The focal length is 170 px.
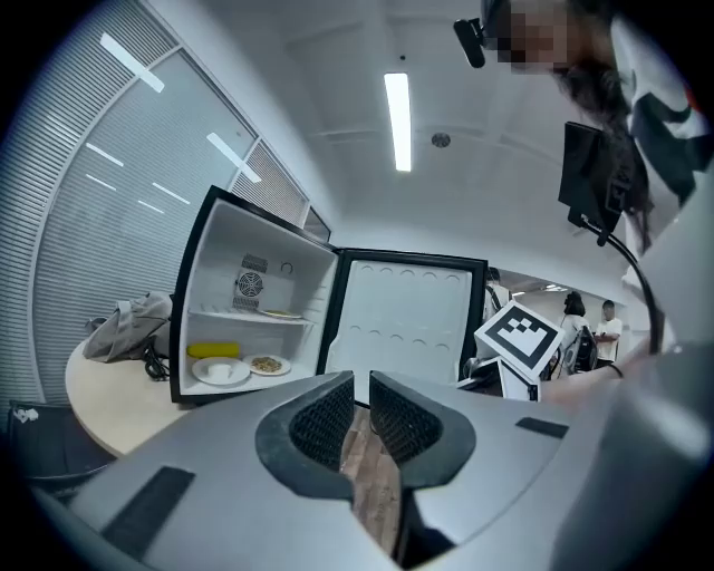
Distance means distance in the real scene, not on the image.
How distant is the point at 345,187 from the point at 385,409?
3.597 m

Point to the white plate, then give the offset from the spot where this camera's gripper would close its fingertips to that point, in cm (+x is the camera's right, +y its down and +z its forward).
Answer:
[220,371], offset (-34.9, 15.8, 21.2)

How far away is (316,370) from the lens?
0.503 meters

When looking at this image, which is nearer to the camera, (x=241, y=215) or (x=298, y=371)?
(x=241, y=215)

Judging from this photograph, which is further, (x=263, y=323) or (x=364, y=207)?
(x=364, y=207)

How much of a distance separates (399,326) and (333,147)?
3.089m

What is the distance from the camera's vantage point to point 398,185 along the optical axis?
2.963 meters

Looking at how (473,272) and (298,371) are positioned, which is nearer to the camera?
(473,272)

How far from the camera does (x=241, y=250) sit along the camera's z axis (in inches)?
19.07

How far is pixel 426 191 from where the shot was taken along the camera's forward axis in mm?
2777

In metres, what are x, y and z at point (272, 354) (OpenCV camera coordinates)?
(-0.324, 0.256, 0.573)

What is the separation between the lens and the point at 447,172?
2.364 meters

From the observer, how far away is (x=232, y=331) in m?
0.474

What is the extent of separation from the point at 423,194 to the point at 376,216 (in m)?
0.979

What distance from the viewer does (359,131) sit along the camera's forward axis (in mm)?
1768

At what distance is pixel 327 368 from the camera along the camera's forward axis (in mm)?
427

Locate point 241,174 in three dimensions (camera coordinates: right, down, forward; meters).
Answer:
(-1.050, -1.012, 1.170)

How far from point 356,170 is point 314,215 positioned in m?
1.231
